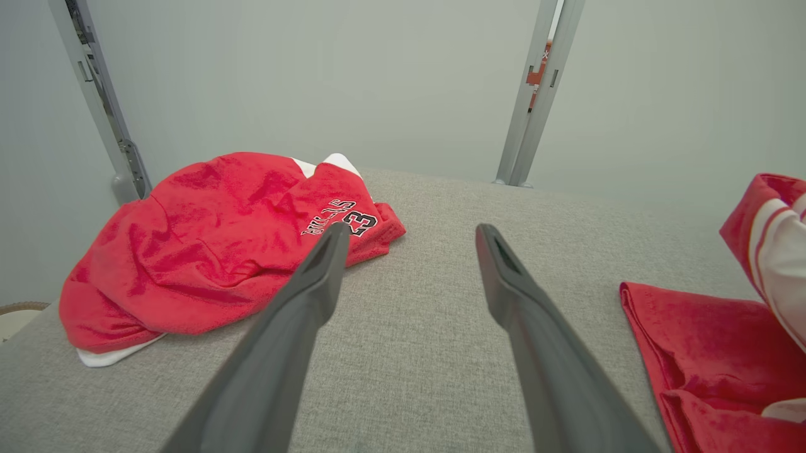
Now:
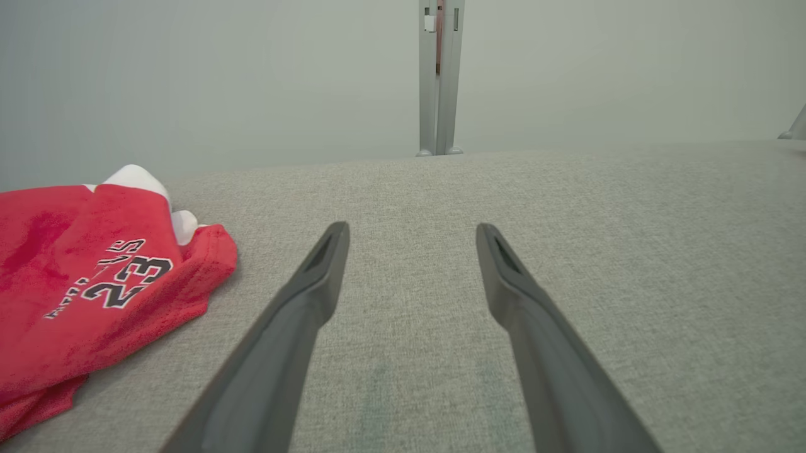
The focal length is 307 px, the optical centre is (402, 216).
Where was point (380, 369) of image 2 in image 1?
hidden
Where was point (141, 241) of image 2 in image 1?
[353, 203]
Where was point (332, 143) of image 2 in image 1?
[424, 158]
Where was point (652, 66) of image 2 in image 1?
[725, 146]
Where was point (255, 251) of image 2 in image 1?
[409, 226]
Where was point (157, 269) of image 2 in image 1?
[368, 221]
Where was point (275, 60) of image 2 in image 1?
[399, 86]
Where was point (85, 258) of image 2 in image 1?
[314, 205]
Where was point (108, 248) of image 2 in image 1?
[330, 202]
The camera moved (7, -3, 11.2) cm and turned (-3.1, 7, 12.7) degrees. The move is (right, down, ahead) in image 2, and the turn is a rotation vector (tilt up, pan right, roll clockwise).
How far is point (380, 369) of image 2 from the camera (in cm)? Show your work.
Same point in image 1: hidden, so can't triangulate
Estimated depth: about 14.3 cm
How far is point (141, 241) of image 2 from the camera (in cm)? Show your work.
Same point in image 1: (353, 203)
Lens distortion: small
Corrected for the turn = (353, 203) rotated by (3.1, -7, -12.7) degrees = (310, 202)
Shift in x = 310 - 141 = 169 px
Pixels from centre = 310 - 402 = -92 px
Depth = (focal length * move right - pixels from centre * move ahead) / shift = (307 * 7 - (-92) * 11.2) / 169 = (2149 - (-1030.4)) / 169 = 3179.4 / 169 = 18.8 cm
